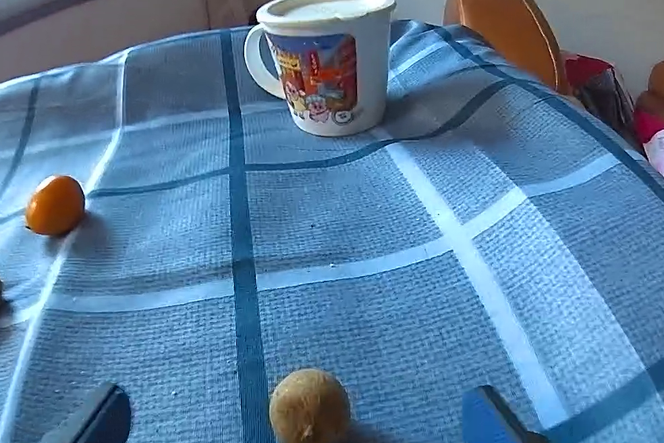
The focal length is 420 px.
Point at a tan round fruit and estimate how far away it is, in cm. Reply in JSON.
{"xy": [309, 412], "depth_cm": 12.0}
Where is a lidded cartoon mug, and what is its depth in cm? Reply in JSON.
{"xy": [324, 64], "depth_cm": 24.8}
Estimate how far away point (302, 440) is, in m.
0.119
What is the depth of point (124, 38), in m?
1.548
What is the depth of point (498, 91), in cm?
22.9
